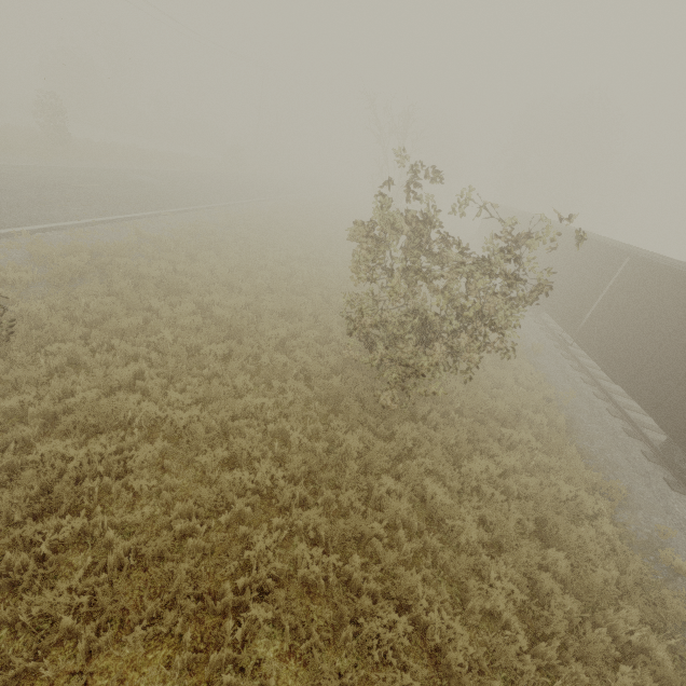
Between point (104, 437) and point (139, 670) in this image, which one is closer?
point (139, 670)

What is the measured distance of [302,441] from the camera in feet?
23.4

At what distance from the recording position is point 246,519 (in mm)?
5676

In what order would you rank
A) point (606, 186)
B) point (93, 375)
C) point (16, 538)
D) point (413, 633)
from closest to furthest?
point (16, 538)
point (413, 633)
point (93, 375)
point (606, 186)

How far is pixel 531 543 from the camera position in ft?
22.6

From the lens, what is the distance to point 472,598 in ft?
17.3

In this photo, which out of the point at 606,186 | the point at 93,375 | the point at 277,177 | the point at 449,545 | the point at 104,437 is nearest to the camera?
the point at 104,437

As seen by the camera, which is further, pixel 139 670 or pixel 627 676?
pixel 627 676

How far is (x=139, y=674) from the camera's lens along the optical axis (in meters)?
3.86

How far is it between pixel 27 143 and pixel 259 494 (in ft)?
91.7

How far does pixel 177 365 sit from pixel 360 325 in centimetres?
428

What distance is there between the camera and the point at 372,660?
4.37 meters

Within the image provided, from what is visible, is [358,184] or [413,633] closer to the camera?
[413,633]

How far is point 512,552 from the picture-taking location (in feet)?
21.7

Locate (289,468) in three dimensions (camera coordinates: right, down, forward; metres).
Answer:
(-0.96, 2.24, 6.16)

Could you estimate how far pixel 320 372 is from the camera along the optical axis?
30.8 feet

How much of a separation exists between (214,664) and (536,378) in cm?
1281

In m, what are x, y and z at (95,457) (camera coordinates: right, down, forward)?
(-3.78, 1.75, 5.26)

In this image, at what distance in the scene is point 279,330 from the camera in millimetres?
10047

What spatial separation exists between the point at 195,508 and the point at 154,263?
8.86 meters

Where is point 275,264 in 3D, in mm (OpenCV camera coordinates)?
(-3051, -3533, 15564)

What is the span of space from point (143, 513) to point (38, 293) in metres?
7.40
